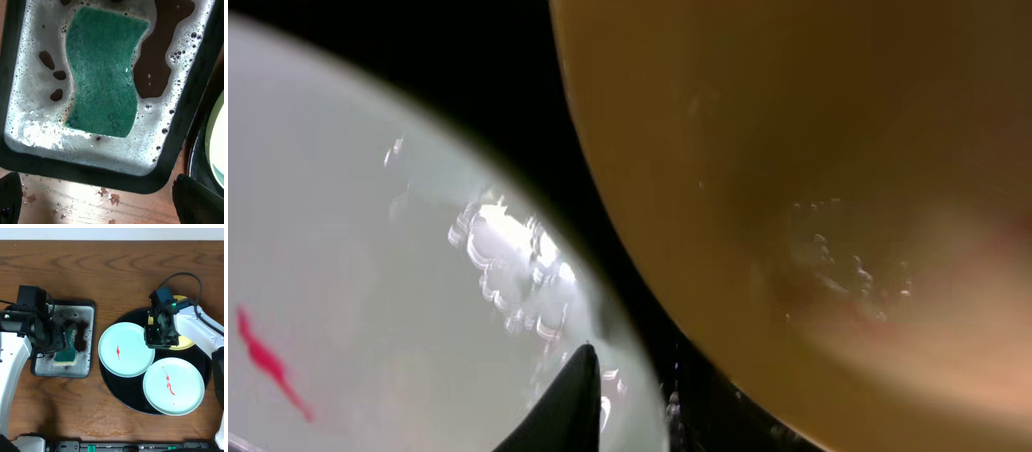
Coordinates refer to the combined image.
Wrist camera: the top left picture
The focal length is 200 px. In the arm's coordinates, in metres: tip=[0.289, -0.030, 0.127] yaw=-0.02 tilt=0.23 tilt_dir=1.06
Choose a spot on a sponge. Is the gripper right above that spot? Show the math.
Sponge: at (103, 71)
Spot straight below the gripper: (84, 113)
Error right in the picture ≈ 0.020 m
Error up in the picture ≈ 0.045 m
Picture right, in the arm's axes = (cos(yaw), sin(yaw)) = (cos(-0.02), sin(-0.02)) = (1.000, -0.020)
Picture up, in the arm's axes = (-sin(yaw), cos(yaw)) = (0.020, 1.000)
Move = error right × picture right + error up × picture up = 0.020 × (1.000, -0.020) + 0.045 × (0.020, 1.000) = (0.021, 0.045) m
New position = tip + move = (0.289, -0.030) + (0.021, 0.045) = (0.310, 0.015) m
Distance to move = √(0.021² + 0.045²) = 0.050 m
Lined up (within 0.02 m)? 0.050 ≥ 0.02, so no
